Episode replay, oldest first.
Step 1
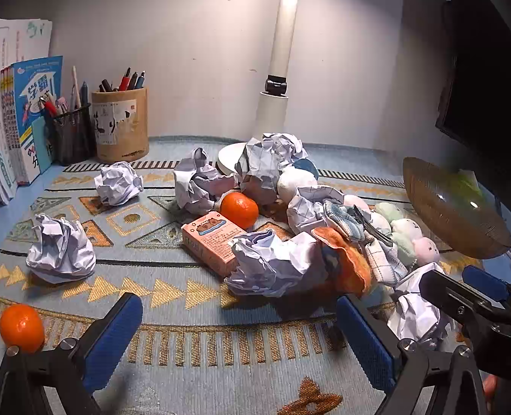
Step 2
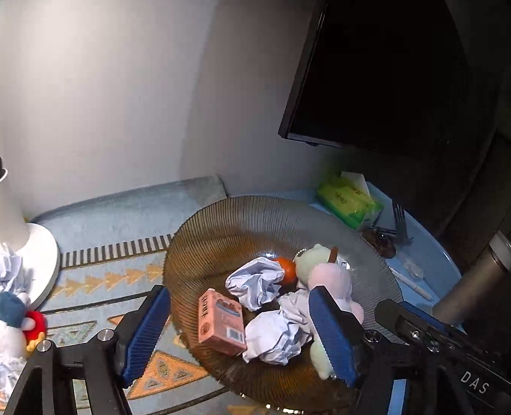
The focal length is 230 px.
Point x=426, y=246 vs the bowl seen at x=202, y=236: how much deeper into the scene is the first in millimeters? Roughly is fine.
141 mm
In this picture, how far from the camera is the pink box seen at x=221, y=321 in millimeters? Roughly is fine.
186 mm
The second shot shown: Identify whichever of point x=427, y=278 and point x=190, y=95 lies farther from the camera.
point x=427, y=278
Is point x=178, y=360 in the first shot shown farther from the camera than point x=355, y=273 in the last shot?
no
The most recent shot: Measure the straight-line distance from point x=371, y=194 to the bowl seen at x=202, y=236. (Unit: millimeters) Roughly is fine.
426 mm
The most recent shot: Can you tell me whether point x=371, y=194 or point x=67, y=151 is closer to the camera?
point x=67, y=151
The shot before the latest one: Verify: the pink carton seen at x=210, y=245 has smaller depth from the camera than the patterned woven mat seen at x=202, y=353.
no
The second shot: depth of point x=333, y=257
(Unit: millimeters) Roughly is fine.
231 mm
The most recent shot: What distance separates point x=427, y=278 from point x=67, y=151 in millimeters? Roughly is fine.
696 mm
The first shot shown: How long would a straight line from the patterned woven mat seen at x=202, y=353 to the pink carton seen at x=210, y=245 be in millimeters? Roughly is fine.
85 mm
